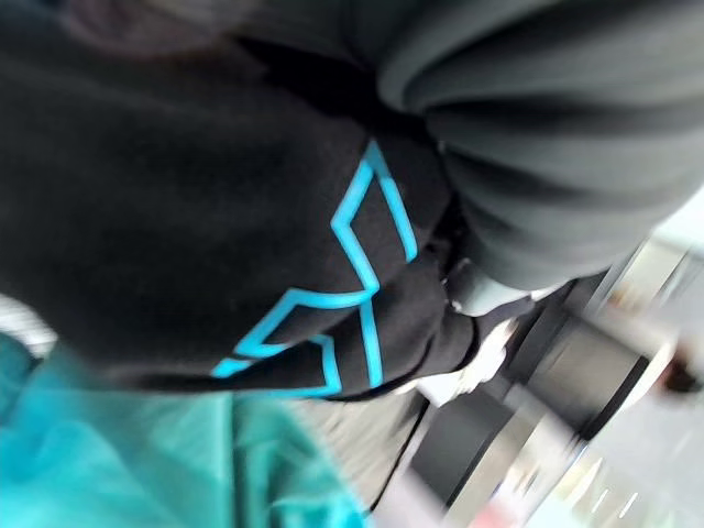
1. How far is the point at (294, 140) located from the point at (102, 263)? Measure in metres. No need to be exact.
They're about 0.05 metres apart.
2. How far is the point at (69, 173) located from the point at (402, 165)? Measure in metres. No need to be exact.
They're about 0.07 metres apart.
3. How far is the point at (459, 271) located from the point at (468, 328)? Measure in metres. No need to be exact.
They're about 0.03 metres apart.
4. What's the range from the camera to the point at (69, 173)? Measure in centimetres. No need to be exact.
Approximately 7 centimetres.
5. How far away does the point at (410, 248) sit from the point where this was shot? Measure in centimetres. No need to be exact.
Somewhere near 9 centimetres.
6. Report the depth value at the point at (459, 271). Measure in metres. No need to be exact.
0.10 metres, roughly.
